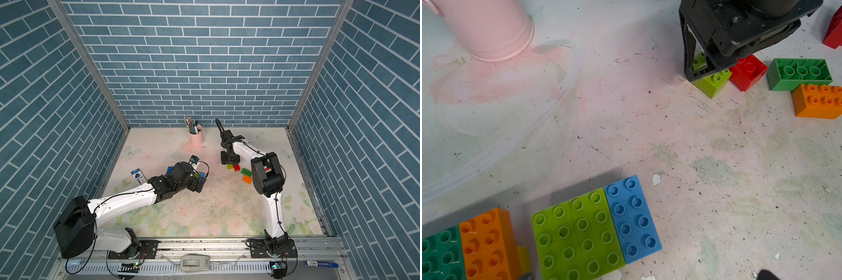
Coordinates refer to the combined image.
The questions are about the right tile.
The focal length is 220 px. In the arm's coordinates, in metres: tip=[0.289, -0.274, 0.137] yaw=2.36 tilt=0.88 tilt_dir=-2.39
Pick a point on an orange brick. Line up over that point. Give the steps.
Orange brick: pixel (820, 100)
Spot straight below the gripper: (639, 261)
Error right in the picture ≈ 0.208 m
Error up in the picture ≈ 0.158 m
Picture right, in the arm's axes = (cos(yaw), sin(yaw)) = (cos(2.36), sin(2.36)) = (-0.710, 0.704)
Picture up, in the arm's axes = (-sin(yaw), cos(yaw)) = (-0.704, -0.710)
Move = error right × picture right + error up × picture up = 0.208 × (-0.710, 0.704) + 0.158 × (-0.704, -0.710) = (-0.259, 0.034) m
Target = tip + move = (0.289, -0.274) + (-0.259, 0.034) = (0.030, -0.240) m
Length of the move = √((-0.259)² + 0.034²) = 0.261 m
Lined up before moving (within 0.02 m)? 0.261 ≥ 0.02, so no
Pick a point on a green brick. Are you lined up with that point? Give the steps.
Green brick: pixel (799, 73)
Spot straight below the gripper: (639, 261)
Error right in the picture ≈ 0.190 m
Error up in the picture ≈ 0.191 m
Picture right, in the arm's axes = (cos(yaw), sin(yaw)) = (cos(2.36), sin(2.36)) = (-0.710, 0.704)
Picture up, in the arm's axes = (-sin(yaw), cos(yaw)) = (-0.704, -0.710)
Move = error right × picture right + error up × picture up = 0.190 × (-0.710, 0.704) + 0.191 × (-0.704, -0.710) = (-0.269, -0.002) m
Target = tip + move = (0.289, -0.274) + (-0.269, -0.002) = (0.020, -0.276) m
Length of the move = √((-0.269)² + (-0.002)²) = 0.269 m
Lined up (within 0.02 m)? 0.269 ≥ 0.02, so no
